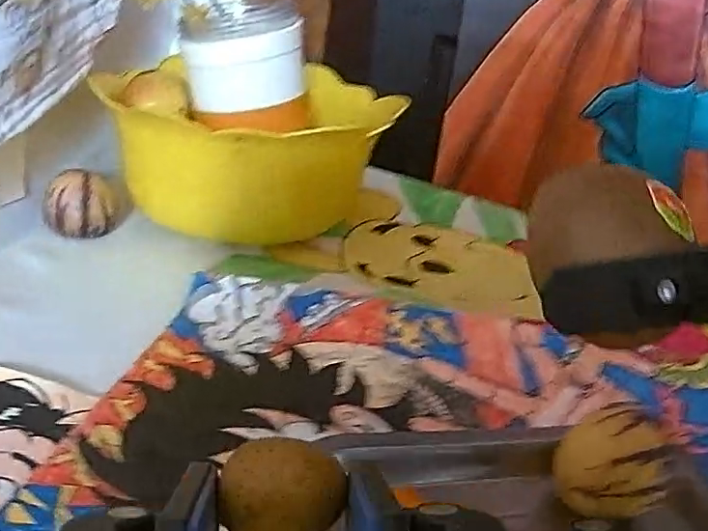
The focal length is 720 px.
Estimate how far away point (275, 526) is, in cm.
13.8
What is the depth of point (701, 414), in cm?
33.2
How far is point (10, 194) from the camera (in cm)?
45.9
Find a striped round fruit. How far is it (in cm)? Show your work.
Position in the image: (78, 204)
Edges: (42, 204), (122, 204)
Apparent span = 122 − 42 = 80 px
Physical span ≈ 5.6 cm
Distance = focal length × physical span / apparent span = 720 × 5.6 / 80 = 50.4 cm
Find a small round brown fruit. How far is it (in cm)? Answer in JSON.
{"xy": [280, 493], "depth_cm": 13.9}
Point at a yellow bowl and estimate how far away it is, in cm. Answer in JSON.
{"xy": [246, 178], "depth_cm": 43.4}
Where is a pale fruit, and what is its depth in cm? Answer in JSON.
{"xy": [150, 91], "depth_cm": 46.7}
